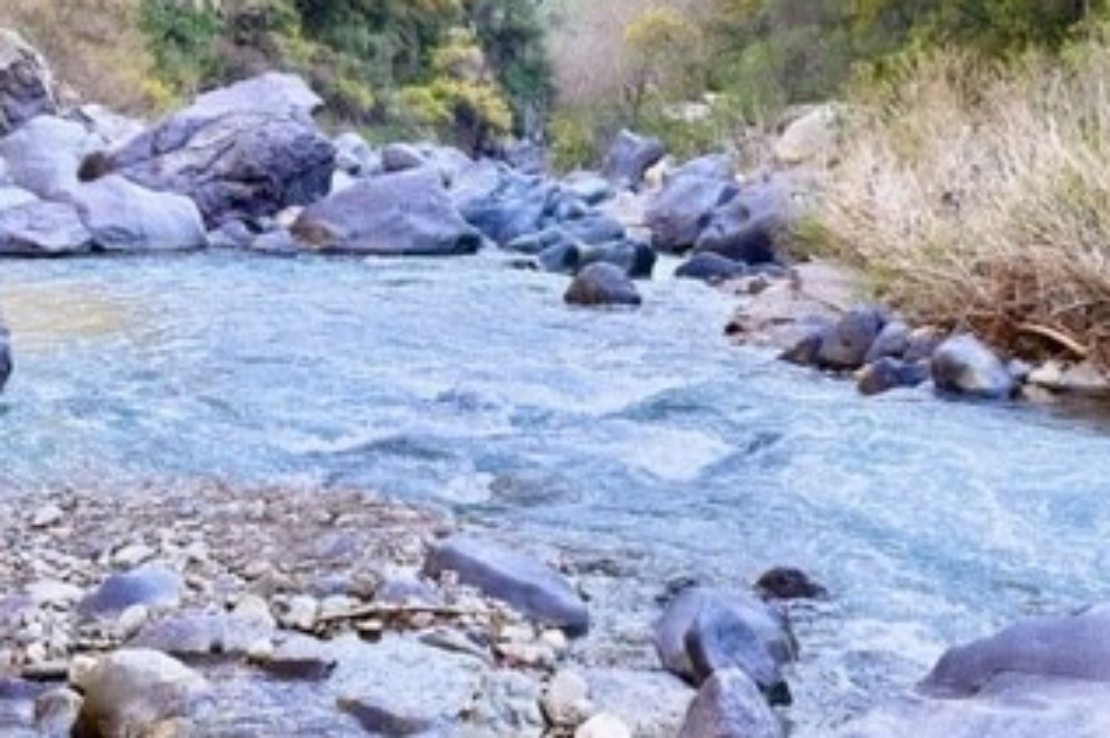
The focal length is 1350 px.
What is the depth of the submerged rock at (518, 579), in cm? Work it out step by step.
Edge pixels: (428, 546), (591, 623)
True span ≈ 39.0 cm
Span in the image = √((591 - 428)² + (623 - 546)²) = 180 px
Distance = focal length × true span / span in the image = 1350 × 39.0 / 180 = 292.5 cm
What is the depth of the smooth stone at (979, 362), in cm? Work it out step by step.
Edge pixels: (929, 375), (1017, 375)
True span ≈ 36.5 cm
Span in the image = 1017 - 929 = 88 px
Distance = focal length × true span / span in the image = 1350 × 36.5 / 88 = 559.9 cm
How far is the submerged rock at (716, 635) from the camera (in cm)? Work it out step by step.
Edge pixels: (653, 625), (797, 654)
True span ≈ 28.0 cm
Span in the image = √((797 - 653)² + (654 - 625)²) = 147 px
Distance = focal length × true span / span in the image = 1350 × 28.0 / 147 = 257.1 cm
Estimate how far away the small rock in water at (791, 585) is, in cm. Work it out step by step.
Edge pixels: (754, 588), (827, 588)
True span ≈ 16.6 cm
Span in the image = 827 - 754 = 73 px
Distance = focal length × true span / span in the image = 1350 × 16.6 / 73 = 307.0 cm
